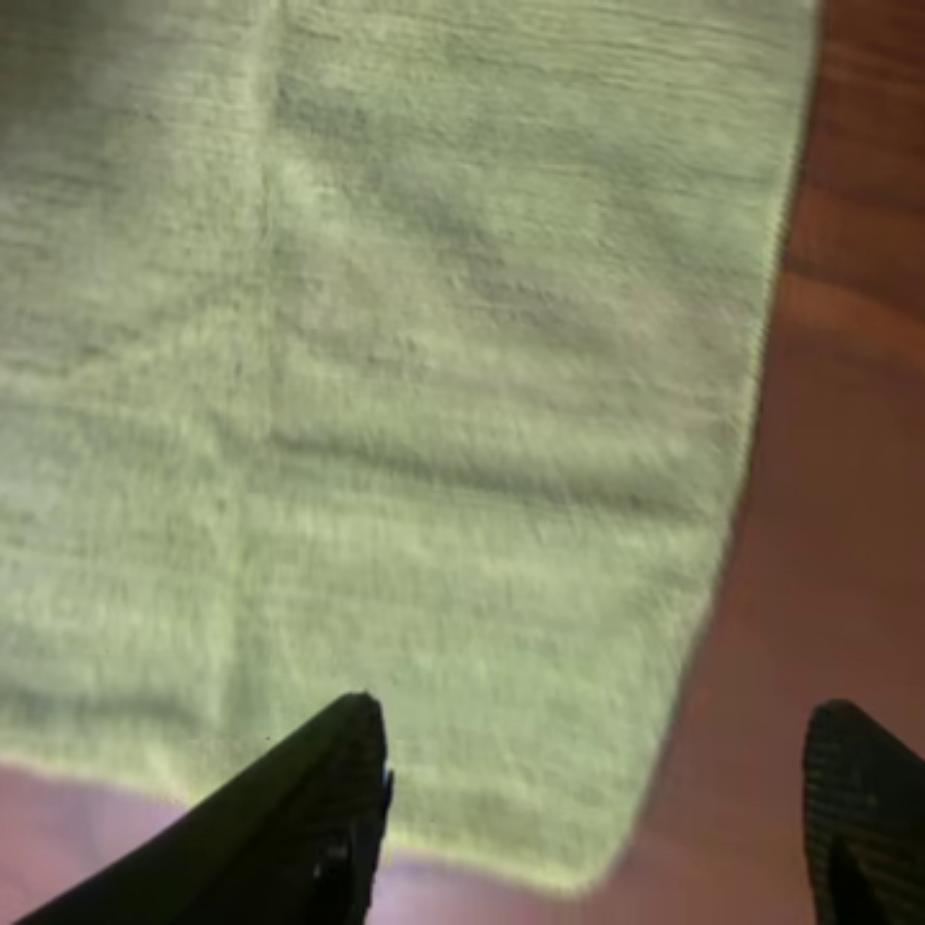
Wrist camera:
fingertip distance (the cloth at (x=294, y=386)) ... 20.0 centimetres
